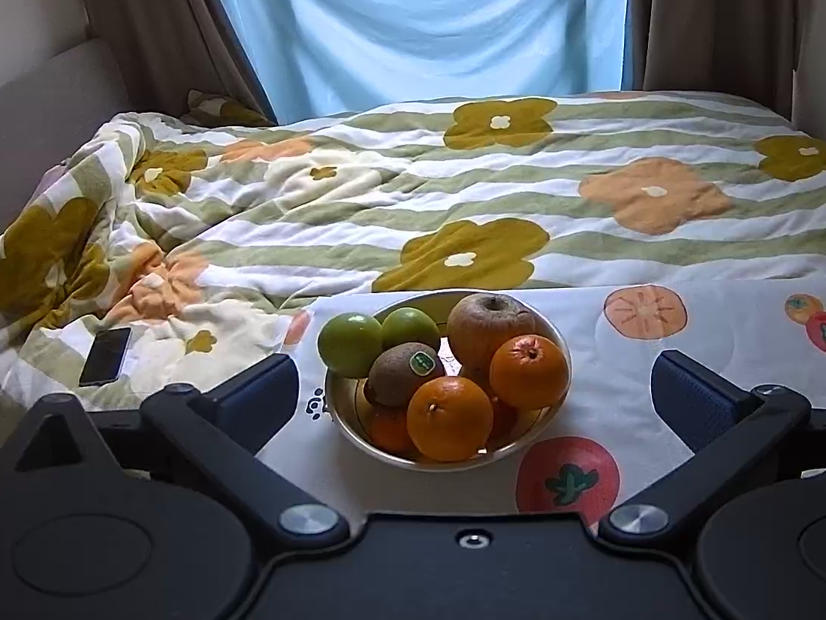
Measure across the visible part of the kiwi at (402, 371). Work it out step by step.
Physical size ≈ 6.2 cm
Edges: (371, 400), (430, 347)
Size in pixels = √((430 - 371)² + (400 - 347)²) = 79 px
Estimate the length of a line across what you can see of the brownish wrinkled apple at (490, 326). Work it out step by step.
Physical size ≈ 6.8 cm
Edges: (455, 355), (520, 302)
Size in pixels = √((520 - 455)² + (355 - 302)²) = 84 px
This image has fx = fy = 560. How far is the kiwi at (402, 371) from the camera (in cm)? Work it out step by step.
Distance = focal length · physical size / size in pixels = 560 · 6.2 / 79 = 43.9 cm
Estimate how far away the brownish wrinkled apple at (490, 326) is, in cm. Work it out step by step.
Distance = focal length · physical size / size in pixels = 560 · 6.8 / 84 = 45.3 cm
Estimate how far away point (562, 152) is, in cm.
121.5
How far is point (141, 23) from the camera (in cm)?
147.6
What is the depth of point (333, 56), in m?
1.699
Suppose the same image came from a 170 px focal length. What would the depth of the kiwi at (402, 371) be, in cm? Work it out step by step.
Distance = focal length · physical size / size in pixels = 170 · 6.2 / 79 = 13.3 cm
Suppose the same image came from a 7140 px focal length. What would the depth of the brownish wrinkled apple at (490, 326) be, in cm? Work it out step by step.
Distance = focal length · physical size / size in pixels = 7140 · 6.8 / 84 = 578.0 cm
